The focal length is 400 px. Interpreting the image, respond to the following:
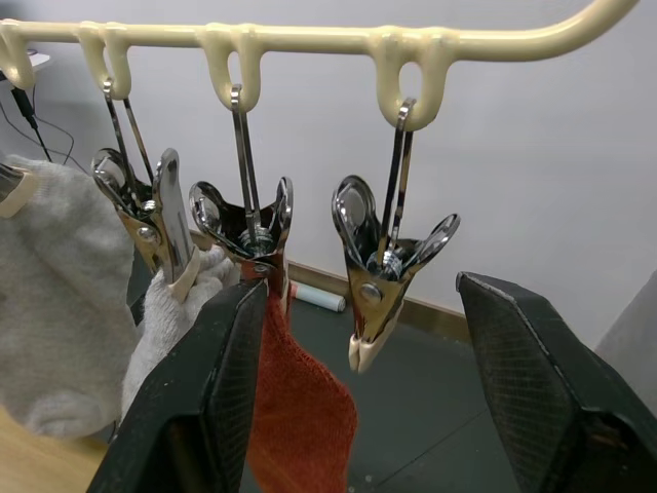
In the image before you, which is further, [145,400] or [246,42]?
[246,42]

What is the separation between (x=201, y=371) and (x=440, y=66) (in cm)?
9.1

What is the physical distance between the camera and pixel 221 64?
0.428ft

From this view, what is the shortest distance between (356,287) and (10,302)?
0.20 meters

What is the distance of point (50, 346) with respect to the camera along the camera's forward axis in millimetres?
241

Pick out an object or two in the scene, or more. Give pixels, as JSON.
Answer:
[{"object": "empty clip", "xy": [386, 272]}]

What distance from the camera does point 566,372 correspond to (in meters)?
0.06

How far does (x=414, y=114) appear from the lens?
116mm

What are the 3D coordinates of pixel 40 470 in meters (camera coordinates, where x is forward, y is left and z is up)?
(0.282, 0.205, -0.161)

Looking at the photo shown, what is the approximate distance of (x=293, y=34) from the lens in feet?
0.37

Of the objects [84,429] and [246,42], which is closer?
[246,42]

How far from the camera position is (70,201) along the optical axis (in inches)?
8.33

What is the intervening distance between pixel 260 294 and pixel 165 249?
76 millimetres

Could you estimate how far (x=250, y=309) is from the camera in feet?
0.28

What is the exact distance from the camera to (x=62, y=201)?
0.684ft

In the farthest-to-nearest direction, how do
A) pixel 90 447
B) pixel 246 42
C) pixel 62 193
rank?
pixel 90 447
pixel 62 193
pixel 246 42

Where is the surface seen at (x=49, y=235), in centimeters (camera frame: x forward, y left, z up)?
(21.0, 14.8, 0.5)
